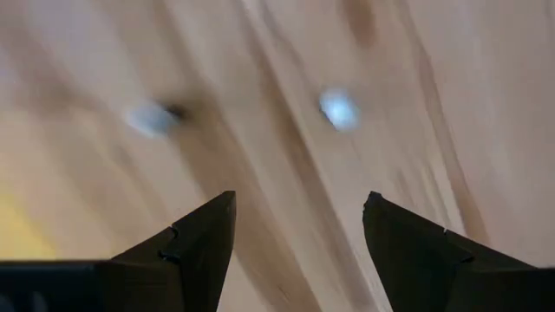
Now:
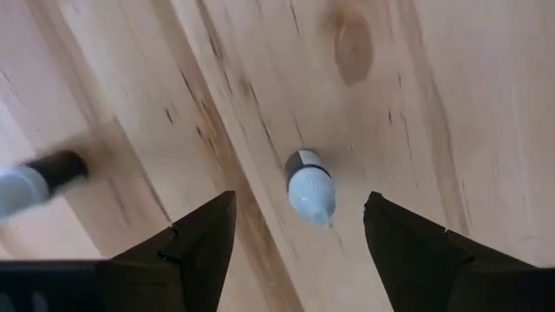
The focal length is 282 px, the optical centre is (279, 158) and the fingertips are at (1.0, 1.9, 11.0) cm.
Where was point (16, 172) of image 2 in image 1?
[144, 110]
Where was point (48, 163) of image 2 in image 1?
[163, 105]
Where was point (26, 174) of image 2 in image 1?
[151, 112]
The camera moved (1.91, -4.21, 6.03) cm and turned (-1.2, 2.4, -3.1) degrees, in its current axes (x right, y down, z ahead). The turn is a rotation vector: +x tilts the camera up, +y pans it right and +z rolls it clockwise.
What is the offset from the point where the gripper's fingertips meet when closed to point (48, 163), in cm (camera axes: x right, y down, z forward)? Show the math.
Match in image 1: (163, 105)
Lens distortion: small
Corrected for the turn = (163, 105) rotated by (1.2, -2.4, 3.1) degrees = (152, 91)
Shift in x = 152 − 48 = 104 px
Pixels from centre = 152 − 279 = -127 px
Depth = (focal length × move right − pixels from centre × move ahead) ÷ shift = (282 × 1.91 − (-127) × 6.03) ÷ 104 = (538.62 − (-765.81)) ÷ 104 = 1304.43 ÷ 104 = 12.5 cm
Right of the camera ≈ -10.4 cm
Down from the camera ≈ 0.2 cm
Offset = (right, down, depth) − fingertips = (-10.4, 0.2, 12.5) − (1.0, 1.9, 11.0) = (-11.4, -1.7, 1.5) cm
Between the fingers? no
